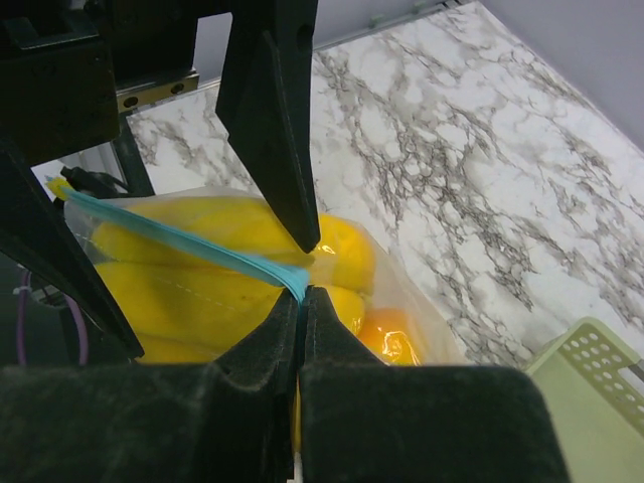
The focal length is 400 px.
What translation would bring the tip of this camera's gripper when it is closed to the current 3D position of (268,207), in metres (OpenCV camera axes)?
(-0.020, -0.036, 0.032)

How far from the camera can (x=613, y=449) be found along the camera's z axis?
0.43 meters

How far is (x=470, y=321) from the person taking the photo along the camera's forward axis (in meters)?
0.50

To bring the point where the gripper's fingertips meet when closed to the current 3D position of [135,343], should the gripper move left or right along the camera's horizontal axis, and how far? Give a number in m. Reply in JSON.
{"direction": "left", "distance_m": 0.056}

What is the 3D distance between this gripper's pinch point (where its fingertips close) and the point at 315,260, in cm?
2.6

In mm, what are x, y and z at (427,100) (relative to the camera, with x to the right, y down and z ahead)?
(171, -242, 660)

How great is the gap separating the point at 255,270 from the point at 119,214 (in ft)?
0.26

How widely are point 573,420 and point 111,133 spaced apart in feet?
1.75

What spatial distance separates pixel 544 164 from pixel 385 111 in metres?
0.26

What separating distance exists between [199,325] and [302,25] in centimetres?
12.1

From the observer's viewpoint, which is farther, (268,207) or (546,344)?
(546,344)

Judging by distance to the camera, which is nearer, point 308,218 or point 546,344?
point 308,218

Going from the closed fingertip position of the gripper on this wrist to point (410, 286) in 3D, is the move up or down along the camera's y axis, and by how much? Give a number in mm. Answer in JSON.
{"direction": "down", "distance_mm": 35}

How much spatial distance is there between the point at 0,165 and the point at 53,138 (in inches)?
2.12

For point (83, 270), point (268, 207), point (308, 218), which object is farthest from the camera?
point (268, 207)

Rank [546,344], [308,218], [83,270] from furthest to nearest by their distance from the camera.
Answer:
[546,344] > [308,218] > [83,270]

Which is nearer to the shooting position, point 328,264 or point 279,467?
point 279,467

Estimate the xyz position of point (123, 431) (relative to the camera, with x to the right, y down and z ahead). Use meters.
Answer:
(-0.015, 0.014, 0.030)

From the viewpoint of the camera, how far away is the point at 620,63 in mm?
609

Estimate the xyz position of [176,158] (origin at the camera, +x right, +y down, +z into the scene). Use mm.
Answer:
(-226, -131, 598)

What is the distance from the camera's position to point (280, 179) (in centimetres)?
15.6

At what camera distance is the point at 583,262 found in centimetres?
53.6

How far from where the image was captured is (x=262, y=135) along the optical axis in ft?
0.49

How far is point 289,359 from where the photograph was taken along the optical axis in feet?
0.26

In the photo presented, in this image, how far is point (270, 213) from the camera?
0.582 feet

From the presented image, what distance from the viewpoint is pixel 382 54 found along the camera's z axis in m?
0.71

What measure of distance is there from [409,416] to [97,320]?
0.12 m
